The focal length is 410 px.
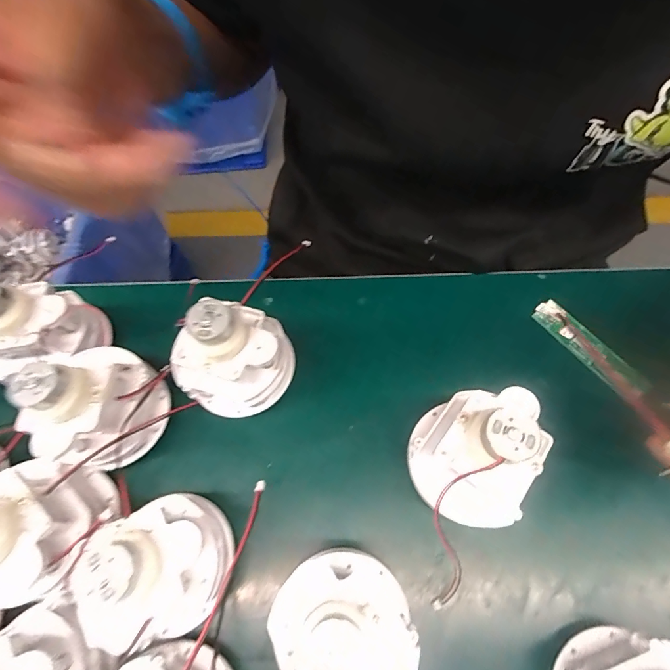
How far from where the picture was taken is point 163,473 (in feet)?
0.86

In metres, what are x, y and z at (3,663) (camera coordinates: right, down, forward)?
(-0.142, 0.141, 0.176)

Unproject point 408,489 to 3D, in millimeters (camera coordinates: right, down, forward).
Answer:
(47, 99, 263)

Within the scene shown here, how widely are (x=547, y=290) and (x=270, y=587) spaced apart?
0.28 meters

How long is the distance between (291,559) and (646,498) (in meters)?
0.22

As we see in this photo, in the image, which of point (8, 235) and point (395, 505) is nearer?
point (395, 505)

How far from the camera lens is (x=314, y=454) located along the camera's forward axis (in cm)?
27.1

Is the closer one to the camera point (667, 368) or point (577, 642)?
point (577, 642)

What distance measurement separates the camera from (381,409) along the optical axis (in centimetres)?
28.4

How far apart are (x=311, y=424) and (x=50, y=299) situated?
18.3cm

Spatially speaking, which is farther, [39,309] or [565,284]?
[565,284]

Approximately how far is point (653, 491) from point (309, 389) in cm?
22.1

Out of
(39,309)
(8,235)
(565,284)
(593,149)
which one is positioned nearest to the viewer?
(593,149)

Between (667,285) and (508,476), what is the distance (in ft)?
0.73

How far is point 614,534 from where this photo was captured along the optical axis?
24.3 cm

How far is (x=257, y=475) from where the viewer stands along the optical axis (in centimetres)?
26.3

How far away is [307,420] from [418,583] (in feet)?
0.38

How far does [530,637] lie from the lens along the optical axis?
8.93 inches

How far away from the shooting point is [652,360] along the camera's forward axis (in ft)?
0.90

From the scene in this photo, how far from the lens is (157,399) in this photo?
27.0 centimetres

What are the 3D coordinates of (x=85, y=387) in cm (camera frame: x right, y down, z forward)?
(-13.5, 2.8, 22.1)

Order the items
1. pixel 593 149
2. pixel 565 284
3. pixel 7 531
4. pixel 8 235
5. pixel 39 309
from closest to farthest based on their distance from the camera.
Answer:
pixel 7 531 → pixel 593 149 → pixel 39 309 → pixel 565 284 → pixel 8 235

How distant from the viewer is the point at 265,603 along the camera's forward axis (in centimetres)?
23.3
